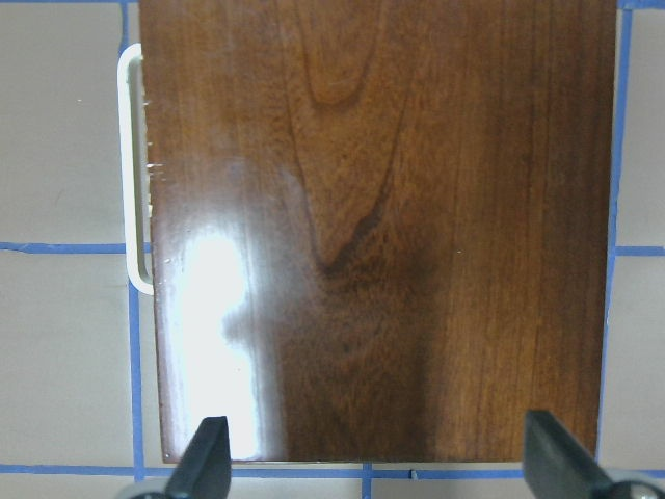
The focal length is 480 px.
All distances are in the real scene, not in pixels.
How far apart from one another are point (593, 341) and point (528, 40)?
175 millimetres

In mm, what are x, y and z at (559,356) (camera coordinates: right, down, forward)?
(131, 61, 281)

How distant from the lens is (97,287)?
1.599ft

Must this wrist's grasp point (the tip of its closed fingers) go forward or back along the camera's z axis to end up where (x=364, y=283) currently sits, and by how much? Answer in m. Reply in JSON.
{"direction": "forward", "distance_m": 0.115}

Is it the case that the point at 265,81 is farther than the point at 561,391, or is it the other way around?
the point at 561,391

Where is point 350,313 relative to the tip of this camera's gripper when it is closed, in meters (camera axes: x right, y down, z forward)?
(-0.004, -0.022, 0.117)

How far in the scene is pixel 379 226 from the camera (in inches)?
10.71

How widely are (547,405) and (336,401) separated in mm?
124

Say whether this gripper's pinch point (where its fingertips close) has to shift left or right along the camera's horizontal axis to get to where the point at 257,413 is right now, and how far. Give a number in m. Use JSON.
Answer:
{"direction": "left", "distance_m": 0.058}

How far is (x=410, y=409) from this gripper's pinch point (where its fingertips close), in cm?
13.2

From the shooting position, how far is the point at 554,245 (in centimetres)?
27.5

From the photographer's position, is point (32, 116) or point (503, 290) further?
point (32, 116)

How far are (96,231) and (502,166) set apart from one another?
1.297 feet

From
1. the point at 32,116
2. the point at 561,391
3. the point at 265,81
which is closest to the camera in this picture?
the point at 265,81

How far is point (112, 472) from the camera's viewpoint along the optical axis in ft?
1.669

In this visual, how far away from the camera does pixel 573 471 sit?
0.376 ft

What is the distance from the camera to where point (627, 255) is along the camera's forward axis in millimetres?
491

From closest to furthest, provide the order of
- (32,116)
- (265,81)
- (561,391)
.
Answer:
(265,81), (561,391), (32,116)

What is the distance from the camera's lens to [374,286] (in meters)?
0.276

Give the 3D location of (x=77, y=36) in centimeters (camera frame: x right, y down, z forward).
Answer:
(-24.8, -20.6, 46.2)

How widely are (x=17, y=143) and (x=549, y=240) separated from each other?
1.601ft

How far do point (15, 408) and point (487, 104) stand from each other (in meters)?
0.539

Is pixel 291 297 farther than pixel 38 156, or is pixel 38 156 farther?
pixel 38 156

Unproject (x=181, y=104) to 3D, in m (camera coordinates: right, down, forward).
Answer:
(-0.084, -0.080, 0.263)

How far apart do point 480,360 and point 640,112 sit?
355 mm

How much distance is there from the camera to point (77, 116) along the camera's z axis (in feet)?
1.541

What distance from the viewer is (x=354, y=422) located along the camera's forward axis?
11.18 inches
